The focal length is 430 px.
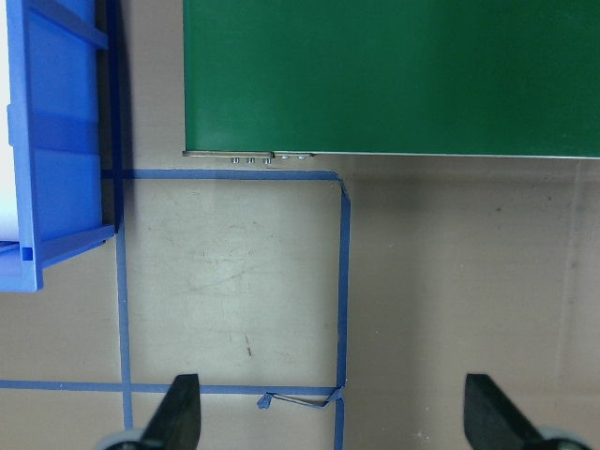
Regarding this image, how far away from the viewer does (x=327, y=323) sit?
47.4cm

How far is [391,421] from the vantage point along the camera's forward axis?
488 millimetres

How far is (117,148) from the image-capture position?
0.451 m

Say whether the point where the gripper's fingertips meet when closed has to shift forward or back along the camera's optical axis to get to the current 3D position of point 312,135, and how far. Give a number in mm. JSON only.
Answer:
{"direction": "forward", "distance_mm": 218}

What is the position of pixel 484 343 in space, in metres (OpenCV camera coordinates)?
(0.198, 0.128, 0.475)

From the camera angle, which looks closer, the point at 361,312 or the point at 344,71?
the point at 344,71

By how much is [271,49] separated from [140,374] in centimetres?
37.0

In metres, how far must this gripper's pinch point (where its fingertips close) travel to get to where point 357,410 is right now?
0.362

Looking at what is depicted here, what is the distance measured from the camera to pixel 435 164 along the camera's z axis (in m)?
0.449

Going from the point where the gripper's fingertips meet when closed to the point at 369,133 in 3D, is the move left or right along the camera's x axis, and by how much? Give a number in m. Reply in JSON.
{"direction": "right", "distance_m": 0.046}

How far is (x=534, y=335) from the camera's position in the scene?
47.3cm

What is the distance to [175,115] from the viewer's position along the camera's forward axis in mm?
446

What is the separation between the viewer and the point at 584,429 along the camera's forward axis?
1.598 ft

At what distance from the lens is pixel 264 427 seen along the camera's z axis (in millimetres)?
491

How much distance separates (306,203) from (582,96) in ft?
0.875

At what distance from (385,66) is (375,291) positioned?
0.749 feet

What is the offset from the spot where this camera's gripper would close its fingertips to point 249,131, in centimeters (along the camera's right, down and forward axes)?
(-5.8, -14.0, 21.8)

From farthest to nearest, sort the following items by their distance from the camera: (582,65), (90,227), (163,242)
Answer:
(163,242) → (90,227) → (582,65)

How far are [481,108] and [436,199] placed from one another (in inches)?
4.29

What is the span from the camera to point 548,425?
48.7cm

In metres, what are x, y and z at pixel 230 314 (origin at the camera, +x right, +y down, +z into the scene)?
(-0.079, 0.096, 0.474)

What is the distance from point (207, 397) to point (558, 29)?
498 millimetres

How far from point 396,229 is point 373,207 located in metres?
0.033

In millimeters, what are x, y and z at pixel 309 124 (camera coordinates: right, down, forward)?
(6, -89, 377)

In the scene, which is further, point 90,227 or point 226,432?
point 226,432

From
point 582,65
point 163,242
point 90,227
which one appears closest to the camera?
point 582,65

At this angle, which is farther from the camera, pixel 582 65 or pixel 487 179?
pixel 487 179
